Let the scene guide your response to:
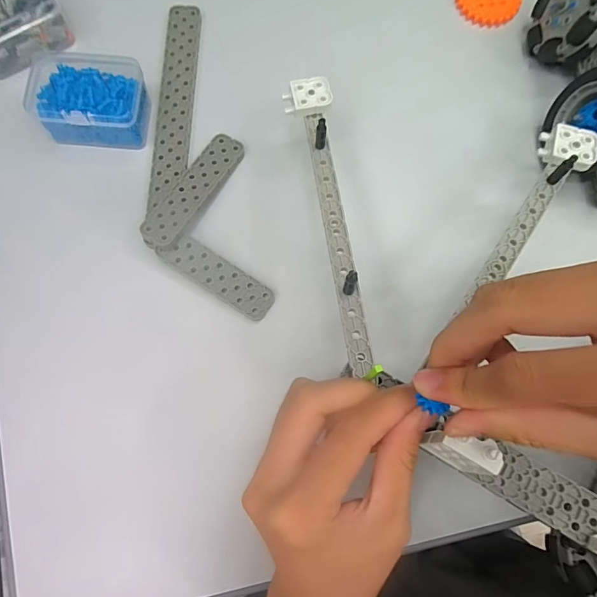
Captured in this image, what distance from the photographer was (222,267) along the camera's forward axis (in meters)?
0.281

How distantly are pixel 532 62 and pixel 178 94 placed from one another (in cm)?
27.7

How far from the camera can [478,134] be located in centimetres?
32.7

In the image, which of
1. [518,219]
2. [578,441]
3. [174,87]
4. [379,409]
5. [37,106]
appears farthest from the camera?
[174,87]

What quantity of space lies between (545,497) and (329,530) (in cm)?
11.9

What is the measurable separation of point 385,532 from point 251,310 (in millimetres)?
160

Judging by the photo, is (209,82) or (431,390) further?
(209,82)

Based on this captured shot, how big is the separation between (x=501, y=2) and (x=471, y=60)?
55mm

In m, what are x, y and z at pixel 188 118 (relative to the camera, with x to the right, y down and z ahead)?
(-0.084, -0.132, 0.316)

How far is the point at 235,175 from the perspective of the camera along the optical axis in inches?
11.96

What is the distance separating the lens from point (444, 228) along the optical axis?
30.4 centimetres

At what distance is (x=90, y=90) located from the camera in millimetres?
295

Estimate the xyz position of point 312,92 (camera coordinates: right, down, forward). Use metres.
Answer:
(0.008, -0.131, 0.278)

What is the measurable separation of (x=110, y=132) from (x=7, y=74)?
0.356 feet

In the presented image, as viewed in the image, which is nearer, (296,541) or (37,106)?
(296,541)

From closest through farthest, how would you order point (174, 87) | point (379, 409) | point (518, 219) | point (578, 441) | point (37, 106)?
point (578, 441), point (379, 409), point (518, 219), point (37, 106), point (174, 87)

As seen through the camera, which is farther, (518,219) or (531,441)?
(518,219)

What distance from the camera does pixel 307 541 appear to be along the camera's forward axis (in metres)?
0.149

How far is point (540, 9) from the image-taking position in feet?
1.101

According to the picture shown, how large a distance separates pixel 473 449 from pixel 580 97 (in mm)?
265

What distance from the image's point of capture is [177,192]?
290mm

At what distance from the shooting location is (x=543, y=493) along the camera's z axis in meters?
0.199

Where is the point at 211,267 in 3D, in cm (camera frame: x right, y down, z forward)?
(-6.1, -1.9, 28.1)
